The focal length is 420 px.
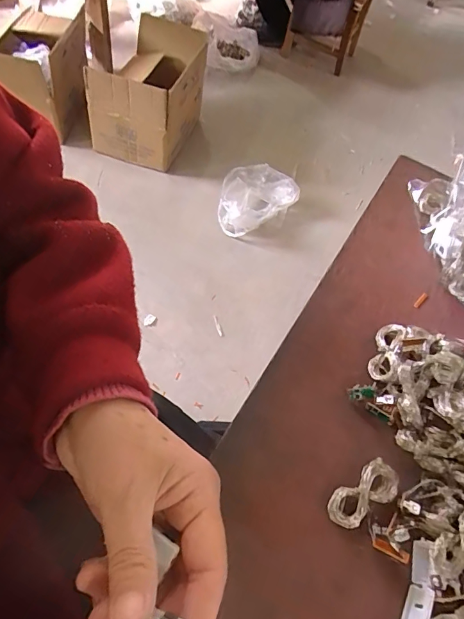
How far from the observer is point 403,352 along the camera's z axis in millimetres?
358

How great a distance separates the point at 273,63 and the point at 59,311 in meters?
2.26

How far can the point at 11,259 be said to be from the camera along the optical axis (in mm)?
286

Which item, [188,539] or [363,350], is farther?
[363,350]

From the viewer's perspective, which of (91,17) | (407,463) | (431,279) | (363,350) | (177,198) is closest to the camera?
(407,463)

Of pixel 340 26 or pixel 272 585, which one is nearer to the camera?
pixel 272 585

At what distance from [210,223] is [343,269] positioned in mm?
1025

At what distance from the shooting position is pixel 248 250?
1394mm

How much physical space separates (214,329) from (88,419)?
3.189ft

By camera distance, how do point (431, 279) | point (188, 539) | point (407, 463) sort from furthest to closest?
point (431, 279) → point (407, 463) → point (188, 539)

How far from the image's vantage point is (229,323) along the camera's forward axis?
1199mm

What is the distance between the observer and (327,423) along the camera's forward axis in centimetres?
32.8

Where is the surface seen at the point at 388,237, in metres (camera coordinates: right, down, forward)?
(0.170, -0.078, 0.458)

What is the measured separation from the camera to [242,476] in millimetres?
307

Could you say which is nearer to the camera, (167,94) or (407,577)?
(407,577)

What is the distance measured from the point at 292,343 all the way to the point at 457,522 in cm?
17.0

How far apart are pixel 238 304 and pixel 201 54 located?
935 mm

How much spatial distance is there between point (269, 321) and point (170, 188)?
613 mm

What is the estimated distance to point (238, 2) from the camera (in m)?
2.23

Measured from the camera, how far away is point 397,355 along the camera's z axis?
357 millimetres

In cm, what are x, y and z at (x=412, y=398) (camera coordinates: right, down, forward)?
(14.0, 6.9, 32.7)

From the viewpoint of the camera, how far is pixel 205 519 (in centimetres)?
20.8

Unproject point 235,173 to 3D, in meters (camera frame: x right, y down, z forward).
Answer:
(0.012, -0.464, 1.439)
